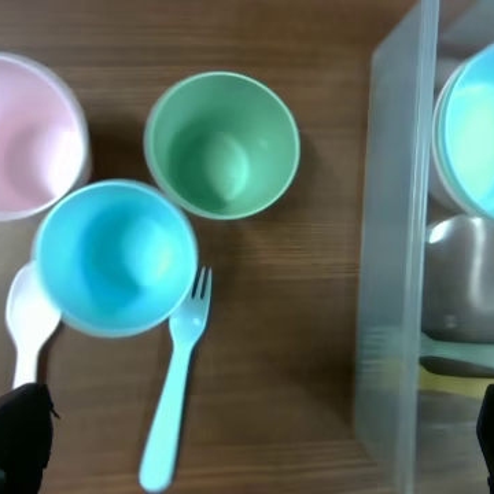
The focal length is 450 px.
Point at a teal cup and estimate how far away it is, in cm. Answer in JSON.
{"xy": [117, 246], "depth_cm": 29.8}
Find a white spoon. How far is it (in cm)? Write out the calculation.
Position in the image: (30, 310)
Opposite edges: (27, 264), (38, 366)
Size in pixels = √((38 − 27)² + (366 − 264)²) = 103 px
Real size ≈ 6.7 cm
Depth = focal length × real size / size in pixels = 450 × 6.7 / 103 = 29.3 cm
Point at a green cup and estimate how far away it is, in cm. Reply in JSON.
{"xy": [222, 146], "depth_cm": 31.1}
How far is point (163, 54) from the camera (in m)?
0.303
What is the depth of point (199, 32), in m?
0.307
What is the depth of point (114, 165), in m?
0.298
